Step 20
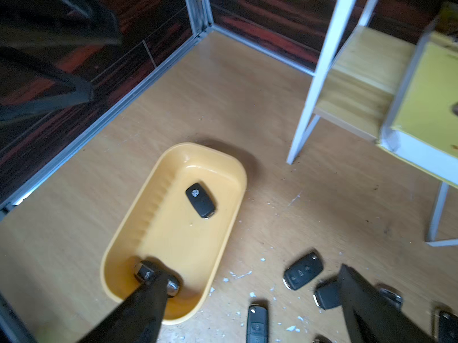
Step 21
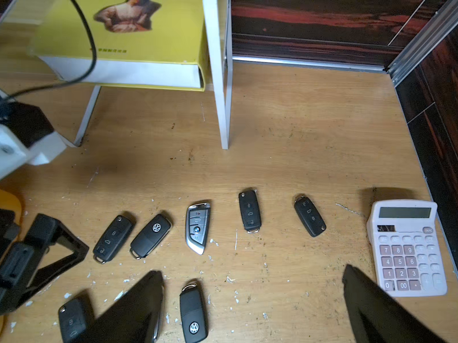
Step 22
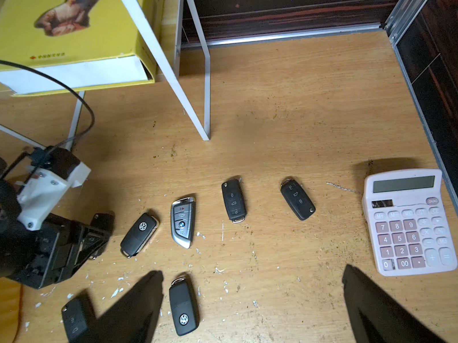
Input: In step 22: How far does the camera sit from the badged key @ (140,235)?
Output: Roughly 0.334 m.
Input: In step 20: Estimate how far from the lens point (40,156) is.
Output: Estimated at 0.498 m.
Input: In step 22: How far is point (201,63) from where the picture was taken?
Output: Point (201,63) sits about 0.456 m away.
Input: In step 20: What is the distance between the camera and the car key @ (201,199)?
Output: The depth is 0.374 m.
